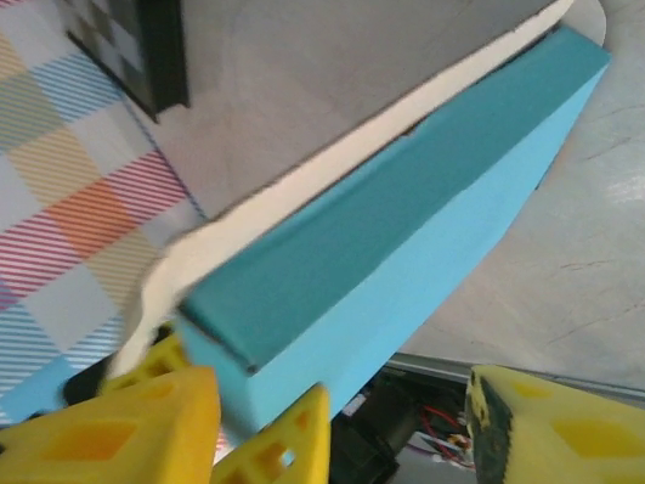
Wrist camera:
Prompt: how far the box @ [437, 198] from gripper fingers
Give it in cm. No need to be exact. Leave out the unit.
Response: 7

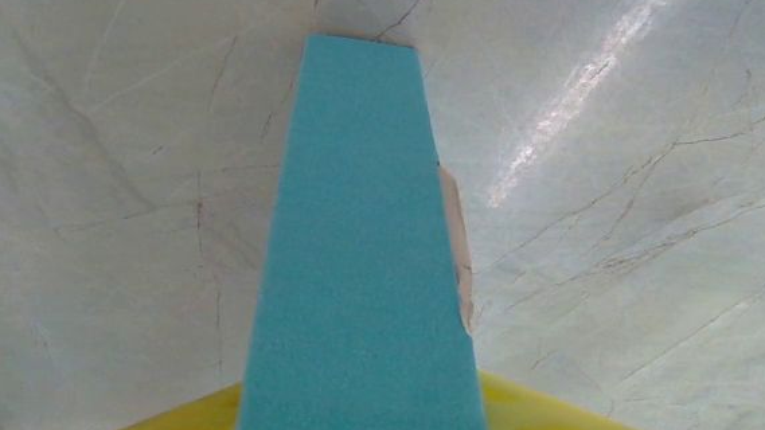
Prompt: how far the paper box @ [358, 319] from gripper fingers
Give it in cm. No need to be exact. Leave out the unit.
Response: 3

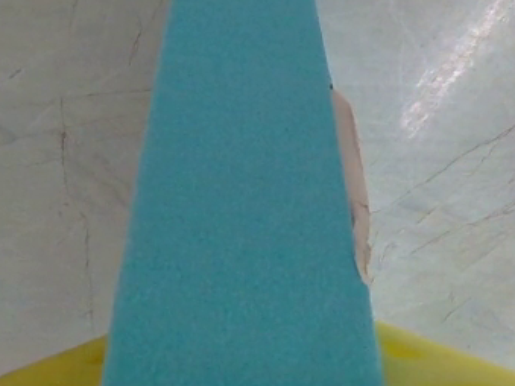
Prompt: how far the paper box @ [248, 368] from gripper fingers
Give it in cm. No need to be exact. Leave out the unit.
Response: 4

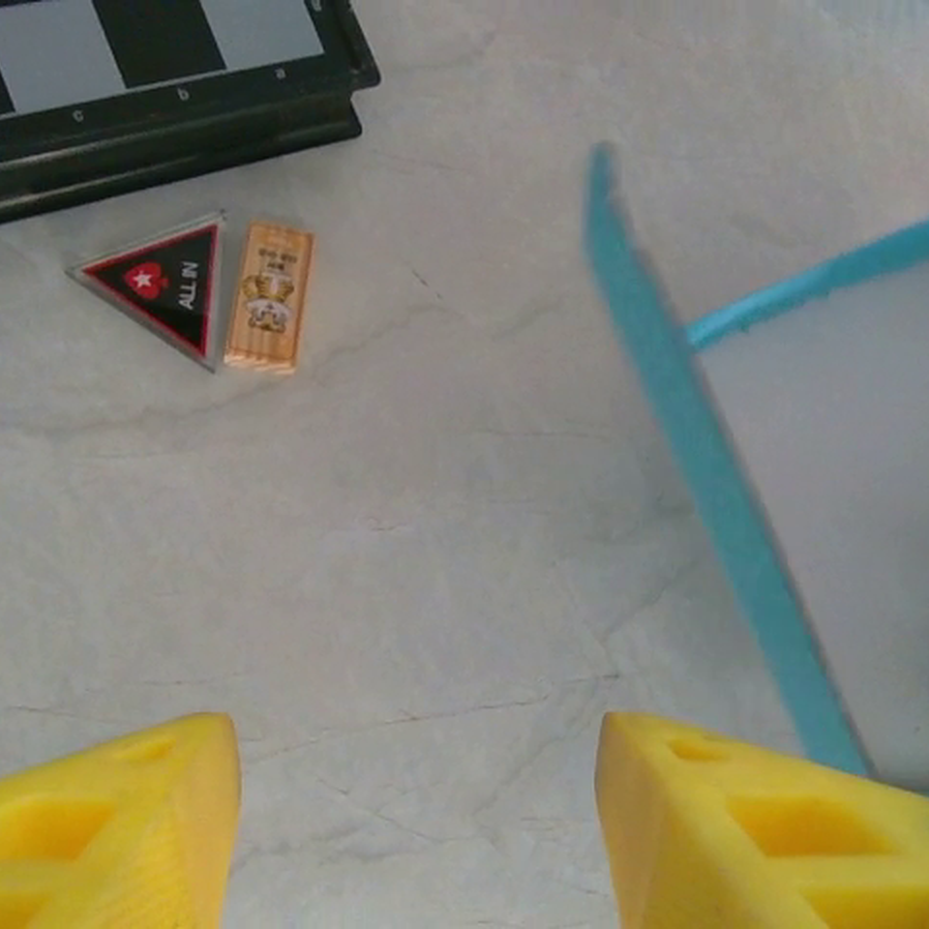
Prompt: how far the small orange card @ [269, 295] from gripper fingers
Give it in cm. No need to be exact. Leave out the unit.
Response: 25

